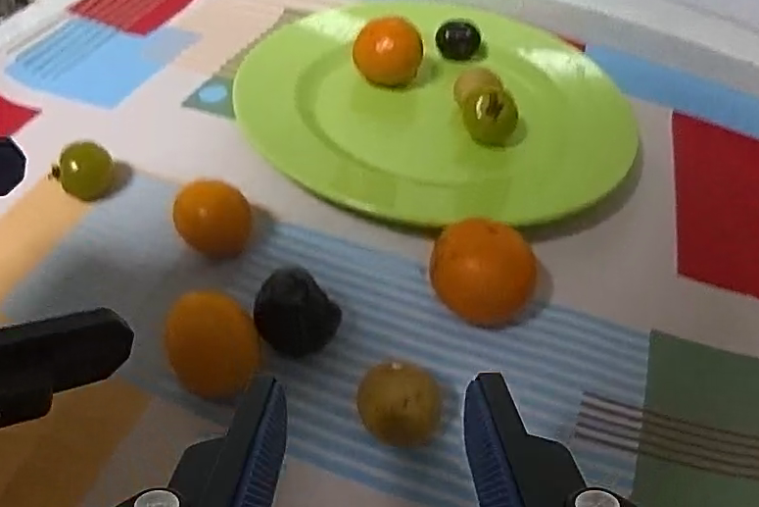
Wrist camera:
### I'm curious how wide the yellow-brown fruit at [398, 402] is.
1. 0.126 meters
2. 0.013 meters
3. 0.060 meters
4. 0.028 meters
4.

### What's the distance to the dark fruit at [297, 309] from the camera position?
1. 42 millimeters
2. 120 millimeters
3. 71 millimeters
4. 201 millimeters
4.

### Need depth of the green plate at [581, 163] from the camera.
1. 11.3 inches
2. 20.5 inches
1.

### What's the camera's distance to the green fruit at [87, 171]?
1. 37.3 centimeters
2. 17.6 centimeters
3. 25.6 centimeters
3.

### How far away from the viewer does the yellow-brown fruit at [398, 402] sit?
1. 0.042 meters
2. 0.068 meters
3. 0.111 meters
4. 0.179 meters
4.

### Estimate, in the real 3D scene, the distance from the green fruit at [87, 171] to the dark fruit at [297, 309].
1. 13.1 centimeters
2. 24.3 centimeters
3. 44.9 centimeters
1.

